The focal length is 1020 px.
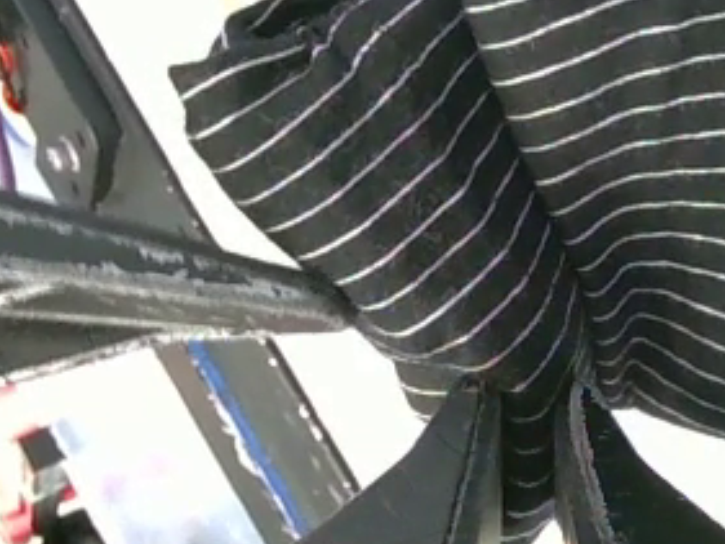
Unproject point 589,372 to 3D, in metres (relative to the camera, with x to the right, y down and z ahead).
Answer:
(0.033, 0.015, 0.145)

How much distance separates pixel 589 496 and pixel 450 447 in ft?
0.067

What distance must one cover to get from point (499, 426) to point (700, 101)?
0.046 metres

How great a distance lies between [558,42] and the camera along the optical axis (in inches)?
4.87

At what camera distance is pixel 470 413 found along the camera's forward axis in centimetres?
12.1

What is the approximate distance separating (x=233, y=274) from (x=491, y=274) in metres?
0.032

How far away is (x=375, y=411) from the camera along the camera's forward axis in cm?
27.6

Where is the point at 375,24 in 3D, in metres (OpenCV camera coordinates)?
(0.002, -0.030, 0.125)

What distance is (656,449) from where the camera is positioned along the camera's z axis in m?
0.172

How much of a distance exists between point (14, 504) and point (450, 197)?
99.3 cm

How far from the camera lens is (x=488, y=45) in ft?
0.422

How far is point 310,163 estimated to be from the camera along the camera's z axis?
125 millimetres

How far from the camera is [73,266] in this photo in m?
0.124

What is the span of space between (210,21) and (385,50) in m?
0.144

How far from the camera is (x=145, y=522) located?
629mm

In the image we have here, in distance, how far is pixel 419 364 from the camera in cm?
13.9

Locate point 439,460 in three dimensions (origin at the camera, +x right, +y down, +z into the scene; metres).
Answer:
(0.008, 0.019, 0.105)

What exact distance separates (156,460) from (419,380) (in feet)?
1.311
